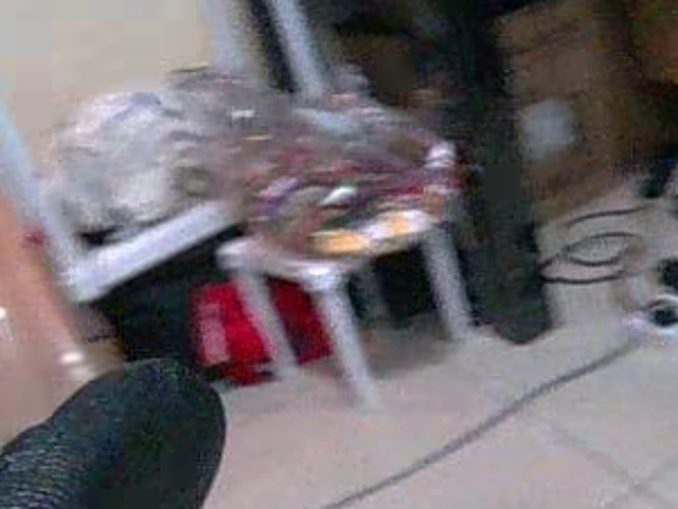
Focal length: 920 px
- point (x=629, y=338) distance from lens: 4.2 ft
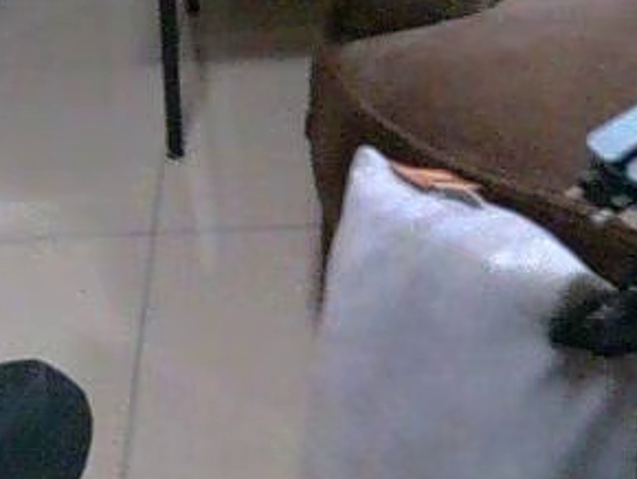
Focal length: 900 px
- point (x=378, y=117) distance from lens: 2.3 ft
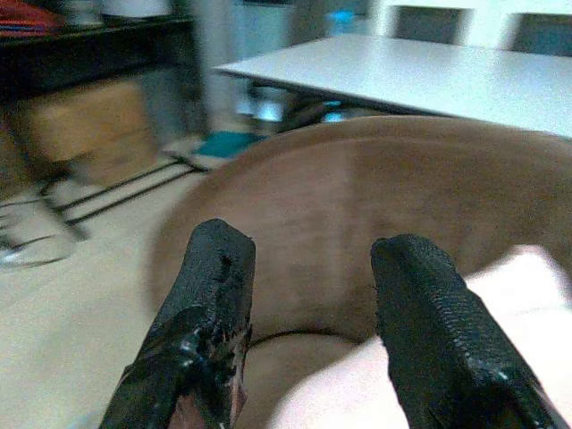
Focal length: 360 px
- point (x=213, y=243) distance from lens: 0.3 ft
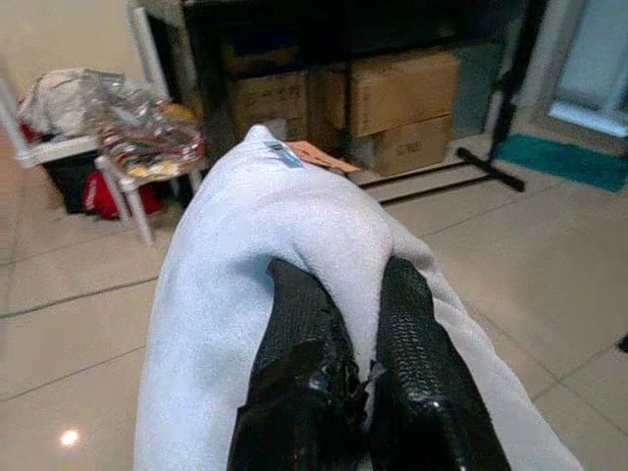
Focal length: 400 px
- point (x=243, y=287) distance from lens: 0.3 ft
